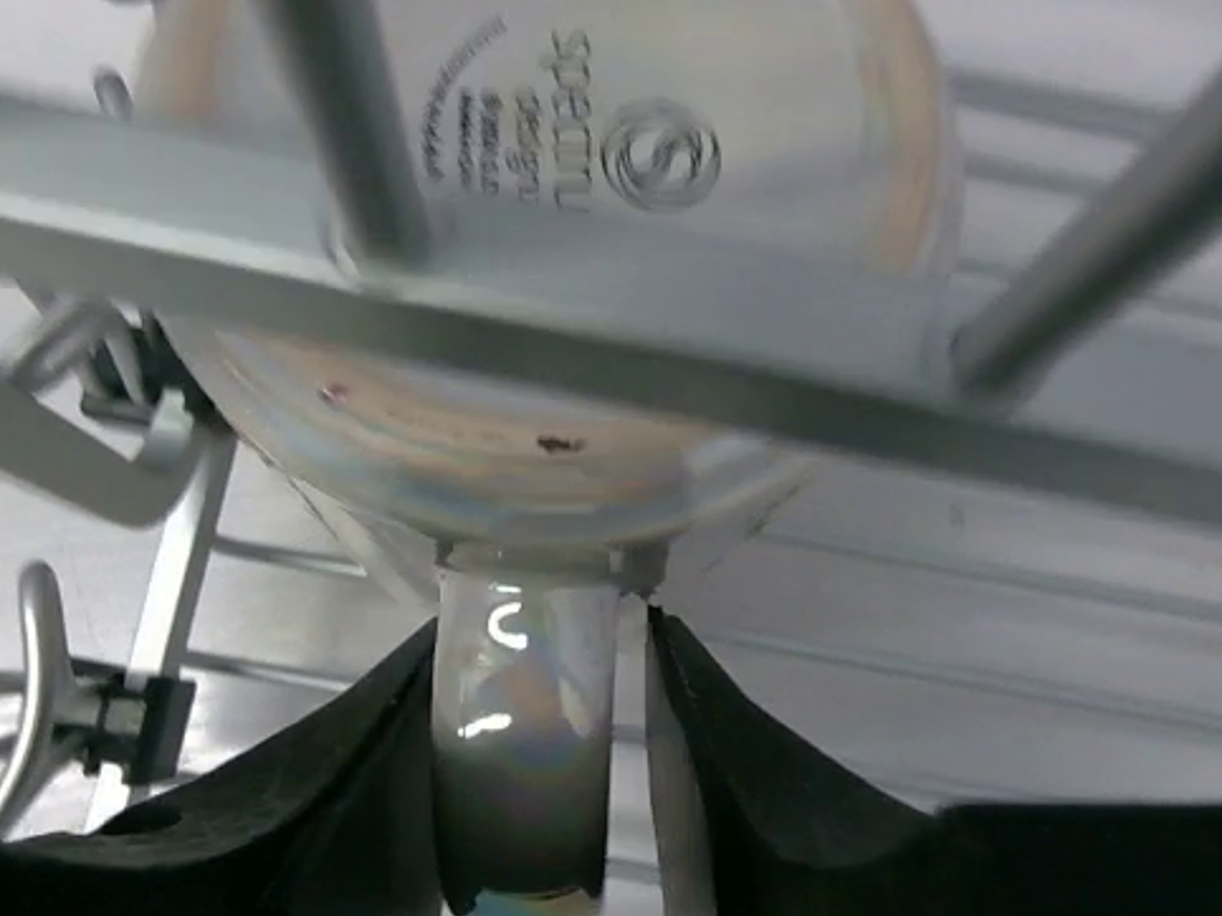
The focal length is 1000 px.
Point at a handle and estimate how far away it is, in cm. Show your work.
Pixel: (522, 712)
Opposite edges: (435, 741), (611, 750)
Apparent size = sqrt((611 - 435)**2 + (750 - 741)**2) = 176 px
Real size ~ 1.9 cm
Distance from the camera = focal length * real size / apparent size = 1000 * 1.9 / 176 = 10.8 cm
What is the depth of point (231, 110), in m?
0.100
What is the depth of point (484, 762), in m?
0.106
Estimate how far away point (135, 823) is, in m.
0.075
